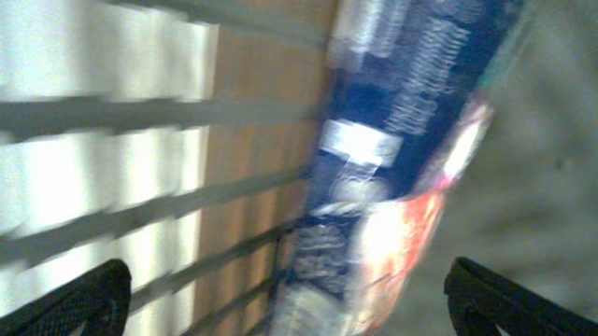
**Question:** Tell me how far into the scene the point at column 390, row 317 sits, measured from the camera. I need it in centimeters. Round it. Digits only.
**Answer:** 22

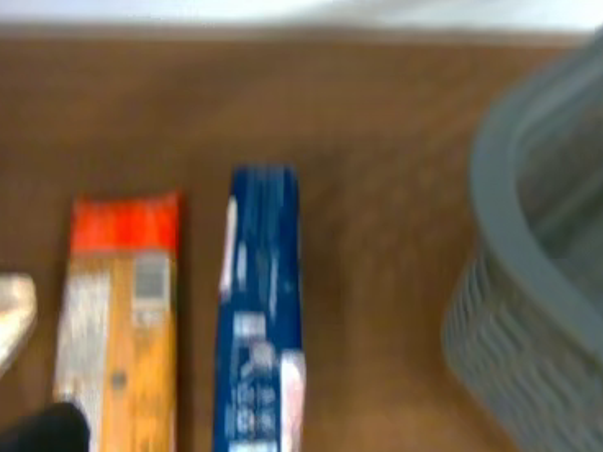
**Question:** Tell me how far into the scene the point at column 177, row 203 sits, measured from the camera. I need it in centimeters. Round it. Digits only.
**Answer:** 50

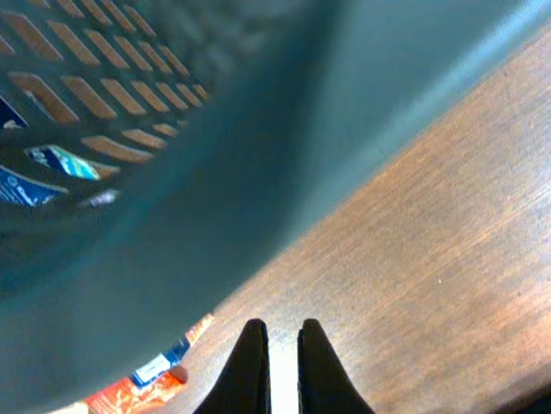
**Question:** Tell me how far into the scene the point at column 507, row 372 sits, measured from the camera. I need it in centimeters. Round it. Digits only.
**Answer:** 32

